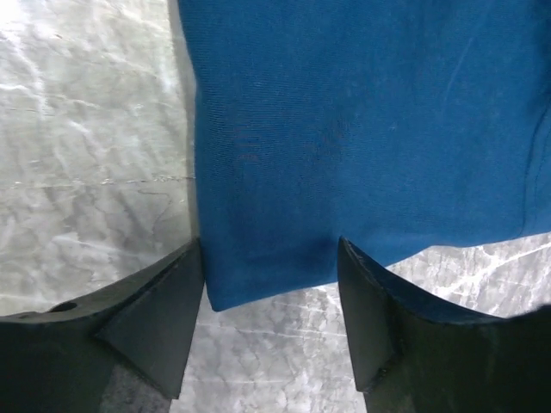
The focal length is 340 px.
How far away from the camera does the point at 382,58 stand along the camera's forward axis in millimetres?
140

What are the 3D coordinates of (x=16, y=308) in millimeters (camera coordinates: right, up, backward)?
(-105, -41, -132)

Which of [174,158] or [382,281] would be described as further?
[174,158]

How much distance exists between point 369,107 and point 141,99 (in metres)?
0.092

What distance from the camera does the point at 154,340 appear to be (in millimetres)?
90

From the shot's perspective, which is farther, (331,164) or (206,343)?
(206,343)

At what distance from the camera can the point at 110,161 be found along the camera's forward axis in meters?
0.126

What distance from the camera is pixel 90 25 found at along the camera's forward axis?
10.9 cm

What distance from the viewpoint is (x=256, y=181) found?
0.139 metres

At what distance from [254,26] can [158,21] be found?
0.033 metres

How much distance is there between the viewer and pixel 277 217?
0.147m

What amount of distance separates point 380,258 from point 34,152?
16.0cm

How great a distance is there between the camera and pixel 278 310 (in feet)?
0.591

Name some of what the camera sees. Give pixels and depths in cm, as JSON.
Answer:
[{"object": "worktop", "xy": [87, 129], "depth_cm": 11.9}, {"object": "t-shirt", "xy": [362, 129], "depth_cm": 14.8}]

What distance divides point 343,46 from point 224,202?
0.256 ft

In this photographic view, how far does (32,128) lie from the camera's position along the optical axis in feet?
0.372

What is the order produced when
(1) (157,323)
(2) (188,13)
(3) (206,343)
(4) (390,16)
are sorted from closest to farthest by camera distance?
1. (1) (157,323)
2. (2) (188,13)
3. (4) (390,16)
4. (3) (206,343)

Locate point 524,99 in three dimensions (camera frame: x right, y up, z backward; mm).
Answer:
(127, 55, -174)
